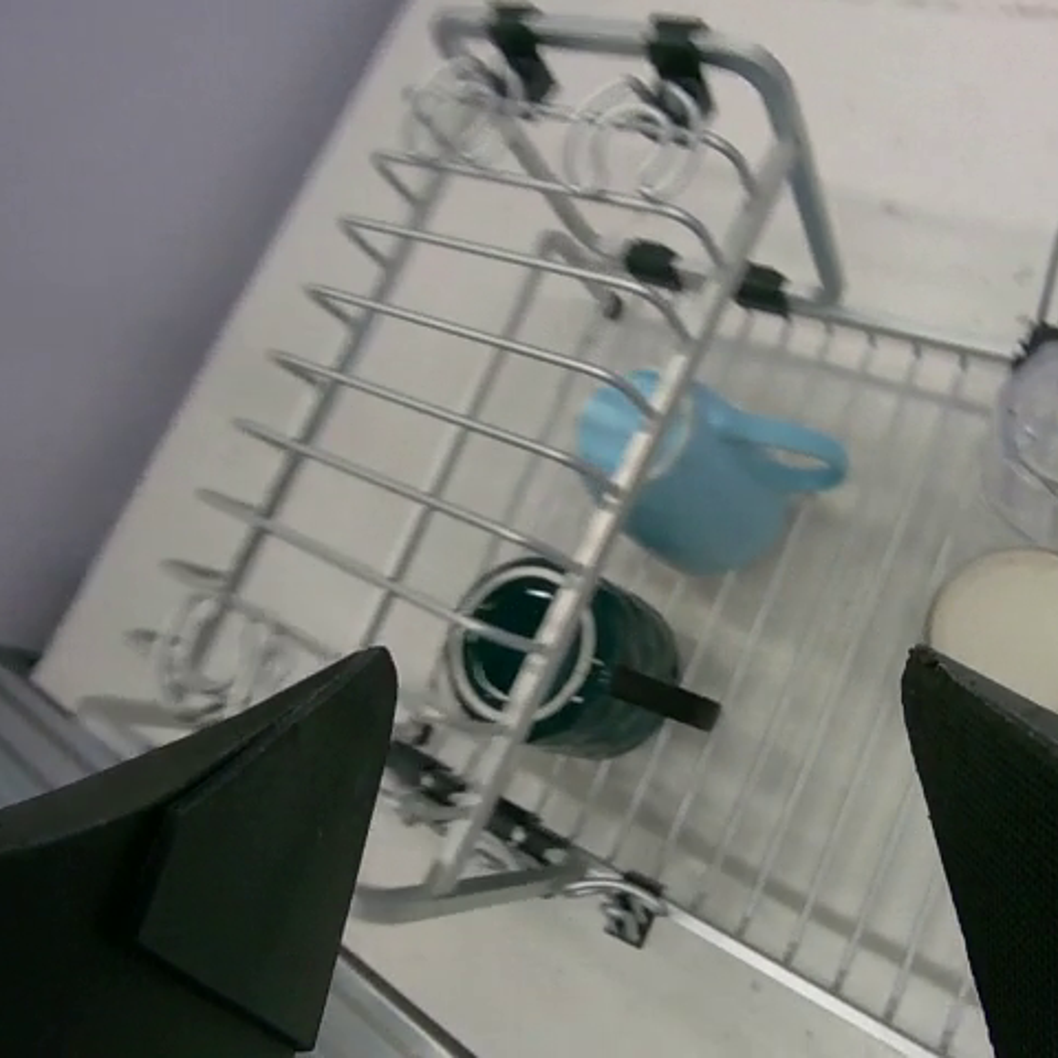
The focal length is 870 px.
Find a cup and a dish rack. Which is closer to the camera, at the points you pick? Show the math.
Cup: at (611, 695), depth ≈ 36.6 cm
Dish rack: at (772, 832), depth ≈ 44.6 cm
Depths: 36.6 < 44.6
Closer: cup
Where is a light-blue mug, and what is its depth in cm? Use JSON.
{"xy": [717, 494], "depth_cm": 38.0}
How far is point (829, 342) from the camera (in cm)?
50.4
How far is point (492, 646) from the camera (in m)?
0.383
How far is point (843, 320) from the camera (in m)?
0.434
